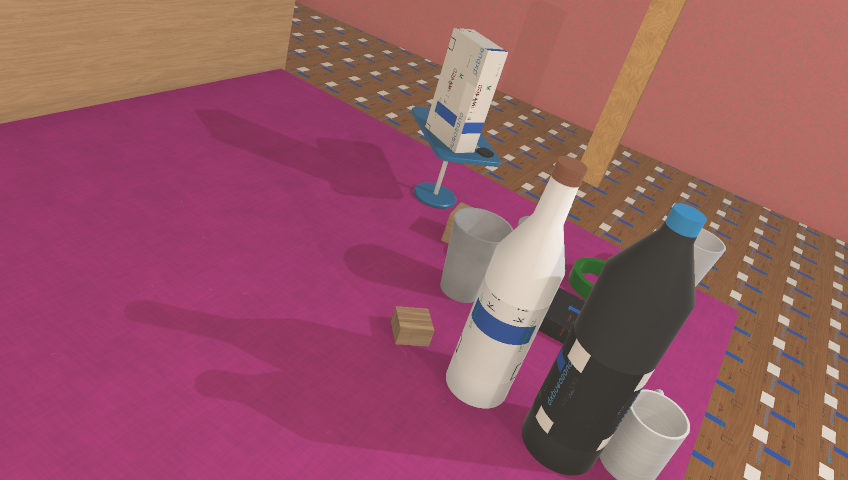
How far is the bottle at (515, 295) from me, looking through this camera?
approx. 65.5 centimeters

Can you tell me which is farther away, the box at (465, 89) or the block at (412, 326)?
the box

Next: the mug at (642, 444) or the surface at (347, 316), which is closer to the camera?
the mug at (642, 444)

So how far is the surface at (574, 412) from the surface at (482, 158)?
approx. 46.8 centimeters

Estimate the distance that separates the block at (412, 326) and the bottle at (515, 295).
approx. 17.6 centimeters

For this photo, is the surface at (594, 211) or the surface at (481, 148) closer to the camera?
the surface at (481, 148)

